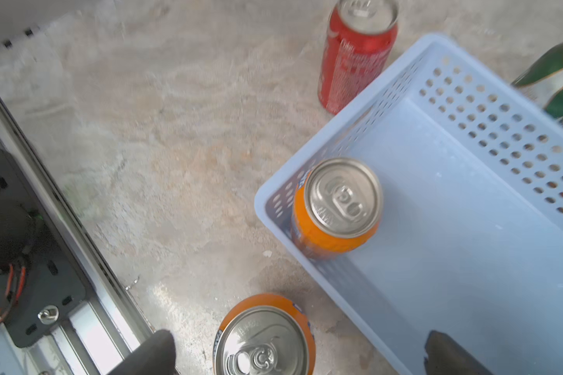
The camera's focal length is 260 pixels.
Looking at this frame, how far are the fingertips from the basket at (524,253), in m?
Approx. 0.311 m
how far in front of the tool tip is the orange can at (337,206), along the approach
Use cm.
Approx. 9.1 cm
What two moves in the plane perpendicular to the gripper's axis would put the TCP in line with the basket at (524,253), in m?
0.244 m to the right, 0.094 m down
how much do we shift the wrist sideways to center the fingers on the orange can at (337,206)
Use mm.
25 mm to the right
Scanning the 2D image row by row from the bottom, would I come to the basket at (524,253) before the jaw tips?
No
